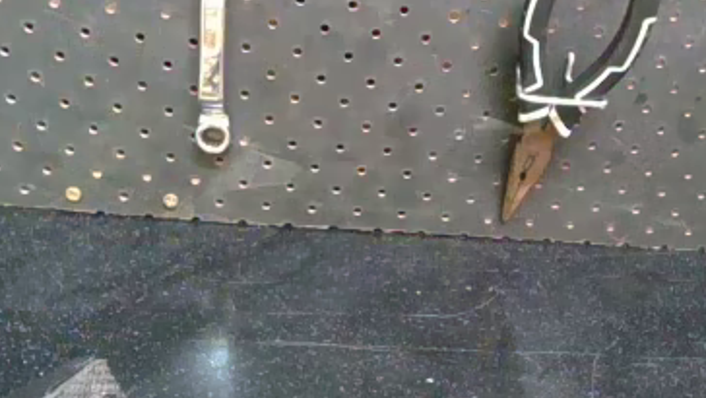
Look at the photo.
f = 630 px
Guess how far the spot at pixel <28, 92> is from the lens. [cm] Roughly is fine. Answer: 33 cm
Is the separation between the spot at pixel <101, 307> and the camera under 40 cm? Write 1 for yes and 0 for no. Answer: 1
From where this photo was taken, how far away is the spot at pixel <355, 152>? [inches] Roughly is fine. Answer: 14 in
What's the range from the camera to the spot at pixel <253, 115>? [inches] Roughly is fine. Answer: 13 in
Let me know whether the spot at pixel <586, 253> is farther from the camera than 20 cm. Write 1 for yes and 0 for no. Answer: 1
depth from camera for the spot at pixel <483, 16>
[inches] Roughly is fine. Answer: 12 in
